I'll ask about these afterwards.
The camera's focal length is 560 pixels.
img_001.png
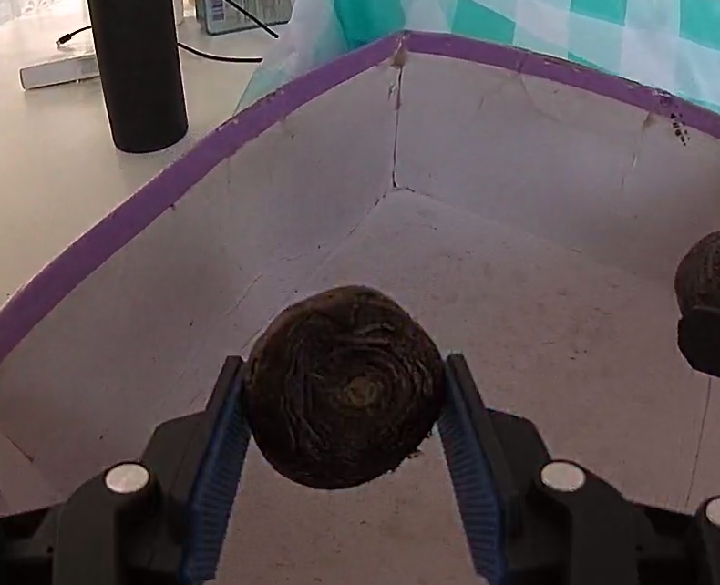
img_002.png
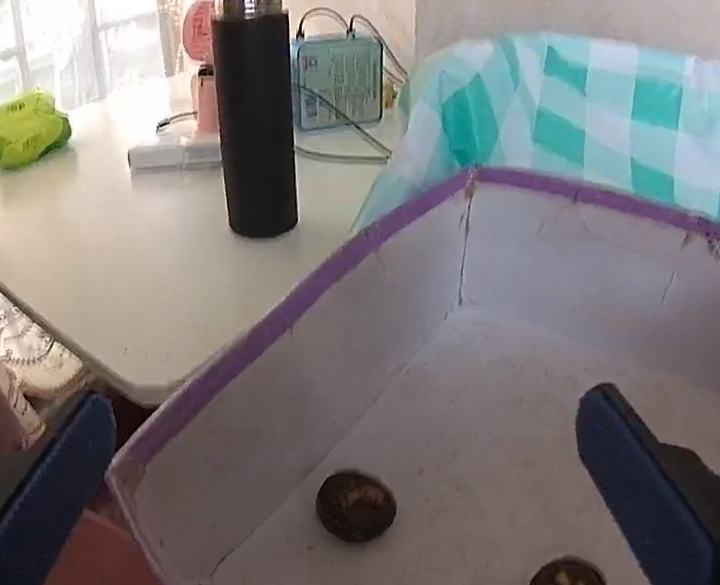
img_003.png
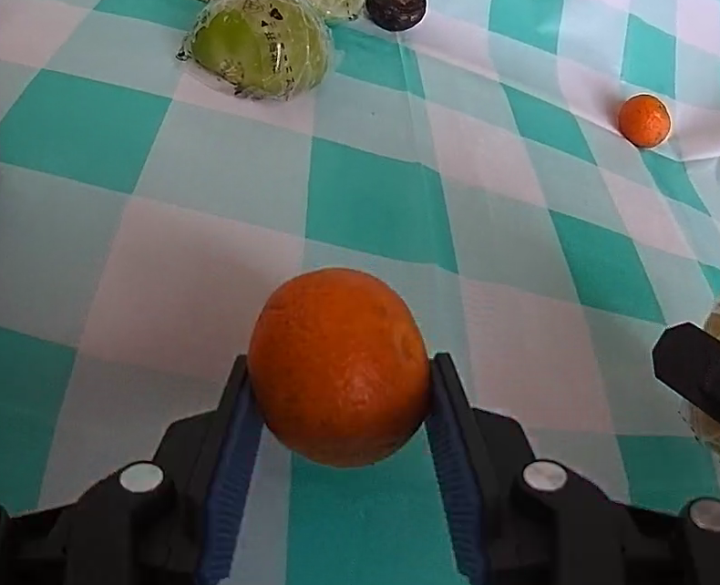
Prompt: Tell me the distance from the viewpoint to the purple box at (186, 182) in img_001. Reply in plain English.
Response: Roughly 220 mm.

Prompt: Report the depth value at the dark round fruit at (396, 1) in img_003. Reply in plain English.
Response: 298 mm from the camera.

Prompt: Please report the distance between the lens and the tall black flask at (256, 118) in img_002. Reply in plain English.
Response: Its depth is about 439 mm.

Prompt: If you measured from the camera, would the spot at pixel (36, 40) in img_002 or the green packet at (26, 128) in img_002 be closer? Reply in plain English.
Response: The green packet at (26, 128) in img_002 is closest.

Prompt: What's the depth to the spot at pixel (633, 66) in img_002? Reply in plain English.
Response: It's 543 mm away.

